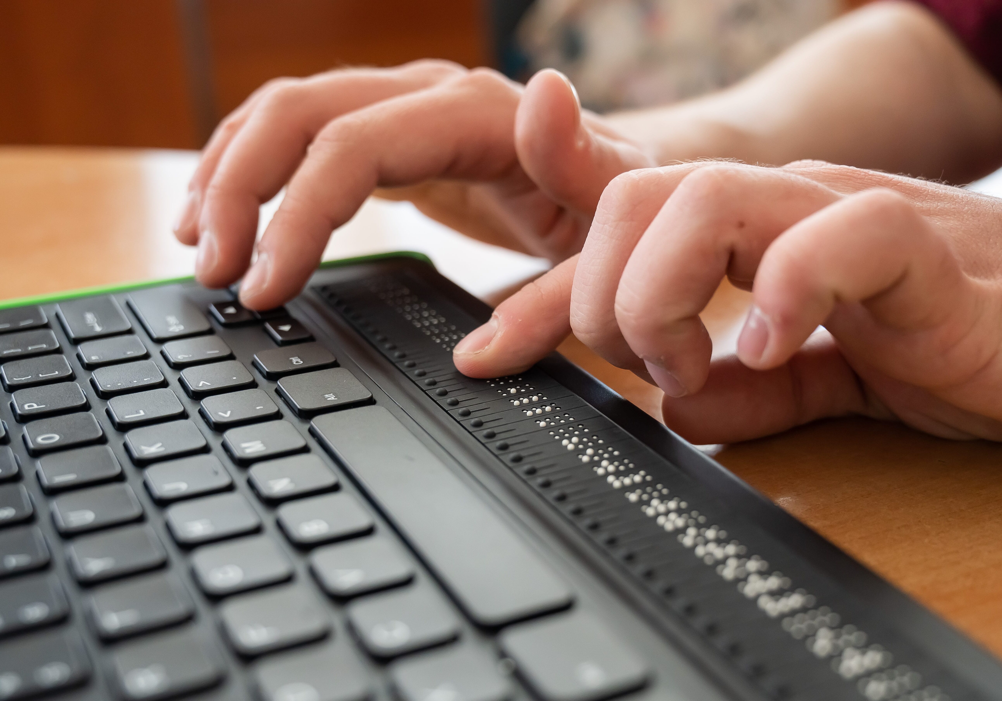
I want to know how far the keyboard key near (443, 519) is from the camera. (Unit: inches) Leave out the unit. 11.9
